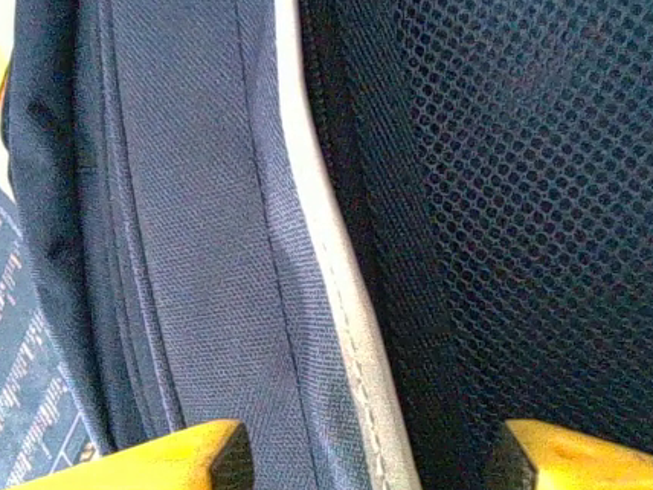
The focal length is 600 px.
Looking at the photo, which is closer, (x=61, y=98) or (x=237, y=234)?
(x=237, y=234)

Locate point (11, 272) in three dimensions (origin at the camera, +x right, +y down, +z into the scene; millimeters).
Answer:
(-150, 13, 298)

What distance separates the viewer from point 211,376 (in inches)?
4.76

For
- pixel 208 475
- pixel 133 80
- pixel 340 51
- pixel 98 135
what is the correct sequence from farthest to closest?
pixel 98 135 → pixel 133 80 → pixel 340 51 → pixel 208 475

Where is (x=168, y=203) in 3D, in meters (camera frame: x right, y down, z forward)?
(-0.031, -0.008, 0.123)

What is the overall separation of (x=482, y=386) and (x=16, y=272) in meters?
0.26

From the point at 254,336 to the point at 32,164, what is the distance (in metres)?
0.10

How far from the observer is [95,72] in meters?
0.16

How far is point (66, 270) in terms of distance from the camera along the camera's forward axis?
6.77 inches

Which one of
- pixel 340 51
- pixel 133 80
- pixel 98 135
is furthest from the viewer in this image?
pixel 98 135

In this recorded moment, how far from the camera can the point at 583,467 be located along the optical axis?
7.2cm

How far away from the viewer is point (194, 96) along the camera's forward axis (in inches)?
4.60

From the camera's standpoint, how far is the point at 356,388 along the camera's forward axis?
0.302 feet

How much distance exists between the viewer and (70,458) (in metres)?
0.27

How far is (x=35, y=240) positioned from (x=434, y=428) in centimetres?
12.2

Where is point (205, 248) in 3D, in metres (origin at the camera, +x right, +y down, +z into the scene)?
(-0.023, 0.001, 0.118)

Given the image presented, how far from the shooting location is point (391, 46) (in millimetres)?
99

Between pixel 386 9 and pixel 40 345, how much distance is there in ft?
0.81

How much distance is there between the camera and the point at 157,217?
4.90 inches

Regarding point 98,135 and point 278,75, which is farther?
point 98,135

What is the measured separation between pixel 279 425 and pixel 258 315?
21 mm

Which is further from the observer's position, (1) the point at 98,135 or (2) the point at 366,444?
(1) the point at 98,135

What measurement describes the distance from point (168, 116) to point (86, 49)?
5.9 centimetres
